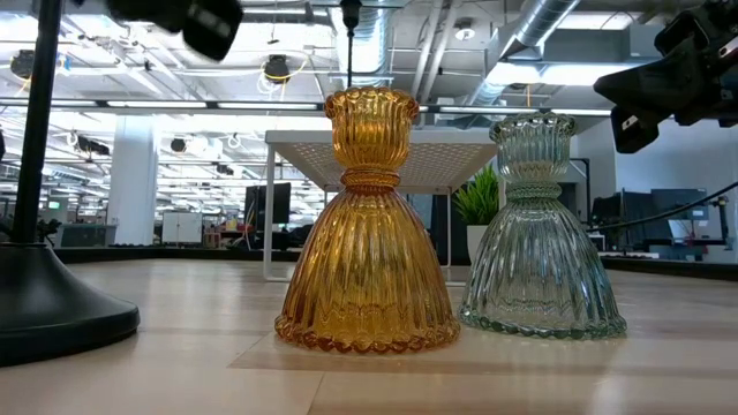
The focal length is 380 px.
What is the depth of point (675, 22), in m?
0.38
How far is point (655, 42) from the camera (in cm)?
40.3
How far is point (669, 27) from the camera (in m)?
0.39
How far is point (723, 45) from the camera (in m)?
0.32
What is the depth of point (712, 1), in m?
0.35
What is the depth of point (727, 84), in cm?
33.7
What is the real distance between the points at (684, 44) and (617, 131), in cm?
12.1
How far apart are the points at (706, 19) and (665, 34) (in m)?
0.04
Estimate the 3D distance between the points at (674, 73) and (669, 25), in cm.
7.4
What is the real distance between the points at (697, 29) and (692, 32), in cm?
0.5
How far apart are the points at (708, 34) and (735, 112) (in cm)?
7.8
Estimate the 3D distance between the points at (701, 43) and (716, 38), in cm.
1.1
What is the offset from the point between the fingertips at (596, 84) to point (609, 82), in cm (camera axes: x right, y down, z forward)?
0.8, 0.0, -0.7
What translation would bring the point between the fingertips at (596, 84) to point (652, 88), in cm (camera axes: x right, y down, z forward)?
3.9, 1.0, -2.0
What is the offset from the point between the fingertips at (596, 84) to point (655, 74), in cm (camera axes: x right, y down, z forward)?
4.7, -0.5, -1.3
